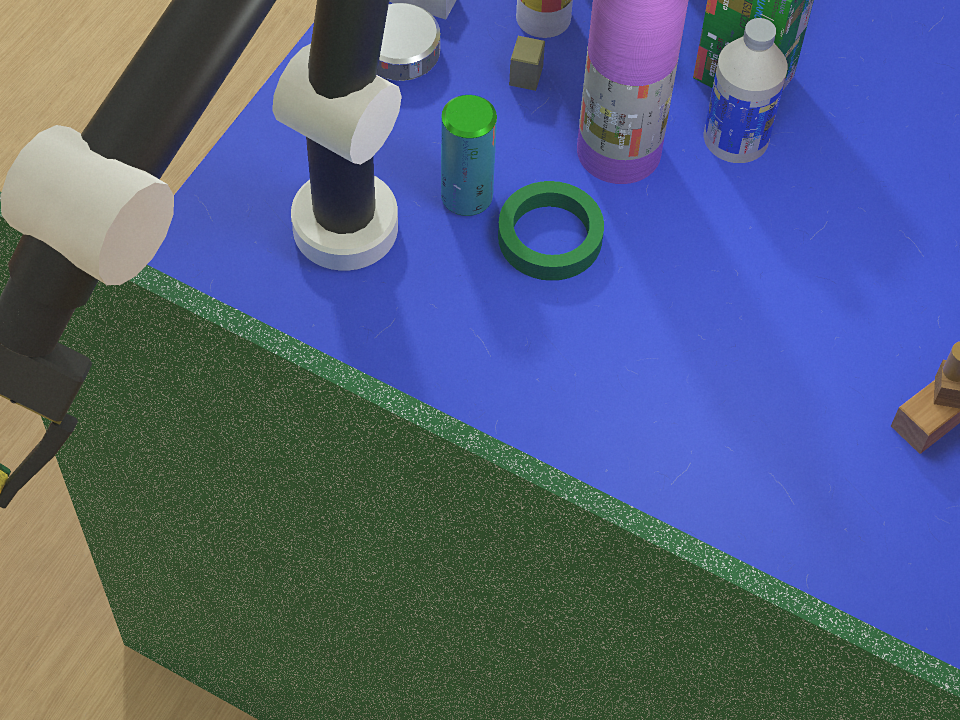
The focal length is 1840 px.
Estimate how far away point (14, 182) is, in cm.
124.7
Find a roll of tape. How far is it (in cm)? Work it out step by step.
Pixel: (557, 199)
Edges: (498, 231), (603, 231)
Size in the image = 603 - 498 = 105 px
Physical size ~ 10.4 cm
Depth = focal length * physical size / size in the image = 1840 * 10.4 / 105 = 182.2 cm
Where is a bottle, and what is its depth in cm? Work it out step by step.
Pixel: (746, 94)
Edges: (714, 82), (779, 98)
Size in the image = sqrt((779 - 714)**2 + (98 - 82)**2) = 67 px
Physical size ~ 6.6 cm
Depth = focal length * physical size / size in the image = 1840 * 6.6 / 67 = 181.3 cm
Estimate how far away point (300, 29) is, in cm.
288.1
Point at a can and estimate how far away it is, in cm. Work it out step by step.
Pixel: (468, 154)
Edges: (441, 155), (494, 155)
Size in the image = 494 - 441 = 53 px
Physical size ~ 5.1 cm
Depth = focal length * physical size / size in the image = 1840 * 5.1 / 53 = 177.1 cm
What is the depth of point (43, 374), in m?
1.333
